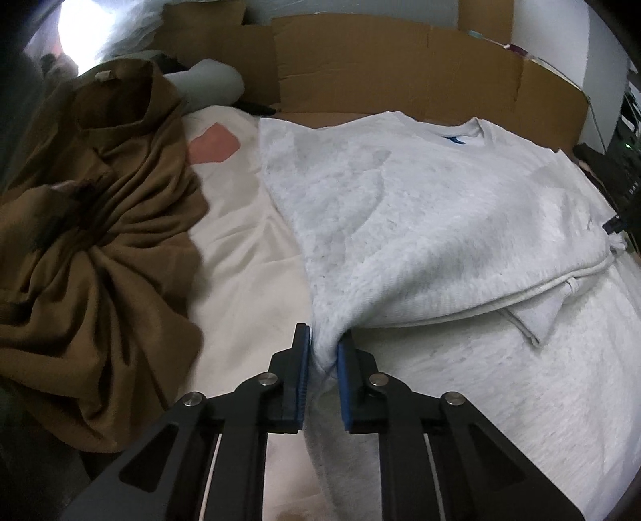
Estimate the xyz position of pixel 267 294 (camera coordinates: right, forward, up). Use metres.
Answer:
(-0.035, 0.154, -0.016)

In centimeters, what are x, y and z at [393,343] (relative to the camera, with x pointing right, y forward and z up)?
(4.2, 13.5, -4.3)

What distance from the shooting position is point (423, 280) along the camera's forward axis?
0.402 feet

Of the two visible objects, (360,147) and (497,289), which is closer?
(497,289)

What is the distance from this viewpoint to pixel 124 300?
4.77 inches

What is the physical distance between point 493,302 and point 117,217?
11.58 inches

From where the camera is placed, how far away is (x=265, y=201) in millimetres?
198

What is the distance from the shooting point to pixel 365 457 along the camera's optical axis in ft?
0.322

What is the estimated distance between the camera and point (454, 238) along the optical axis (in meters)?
0.131

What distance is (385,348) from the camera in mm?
133

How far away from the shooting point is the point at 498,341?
0.417 ft

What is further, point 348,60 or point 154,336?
point 348,60

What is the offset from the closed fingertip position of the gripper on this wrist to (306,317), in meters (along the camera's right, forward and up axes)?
(-0.009, 0.014, 0.007)

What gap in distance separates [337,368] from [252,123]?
29.3 cm

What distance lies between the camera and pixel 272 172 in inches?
8.50

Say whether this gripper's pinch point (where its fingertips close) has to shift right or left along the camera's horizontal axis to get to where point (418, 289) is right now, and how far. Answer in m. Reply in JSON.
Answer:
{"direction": "right", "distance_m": 0.051}

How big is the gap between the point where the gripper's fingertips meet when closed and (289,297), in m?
0.034

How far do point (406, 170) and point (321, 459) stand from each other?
10.00 inches

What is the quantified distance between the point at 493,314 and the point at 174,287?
0.729 ft

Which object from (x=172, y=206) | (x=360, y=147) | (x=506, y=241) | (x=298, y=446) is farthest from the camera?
(x=360, y=147)

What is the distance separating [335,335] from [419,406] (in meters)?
0.050

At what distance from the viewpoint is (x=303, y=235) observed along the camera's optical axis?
166mm

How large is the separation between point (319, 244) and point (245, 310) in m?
0.064

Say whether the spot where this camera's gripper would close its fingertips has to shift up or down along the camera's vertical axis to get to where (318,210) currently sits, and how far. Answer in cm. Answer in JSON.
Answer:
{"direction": "up", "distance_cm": 8.0}

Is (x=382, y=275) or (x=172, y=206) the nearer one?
(x=382, y=275)

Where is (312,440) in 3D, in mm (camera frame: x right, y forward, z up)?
(-5, 103, -87)

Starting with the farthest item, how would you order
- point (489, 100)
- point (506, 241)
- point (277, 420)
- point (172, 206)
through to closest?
point (489, 100) > point (172, 206) > point (506, 241) > point (277, 420)
